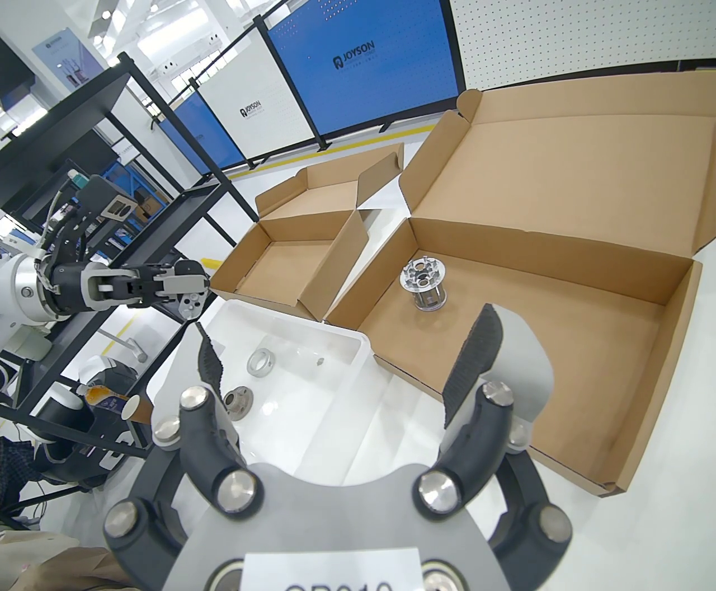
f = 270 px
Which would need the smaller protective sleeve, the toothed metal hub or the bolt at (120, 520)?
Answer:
The bolt.
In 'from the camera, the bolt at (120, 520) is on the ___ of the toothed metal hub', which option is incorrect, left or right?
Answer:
Right.
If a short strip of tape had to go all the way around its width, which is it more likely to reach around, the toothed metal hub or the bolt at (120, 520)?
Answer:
The bolt.
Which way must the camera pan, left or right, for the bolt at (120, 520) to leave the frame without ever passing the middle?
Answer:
Right.
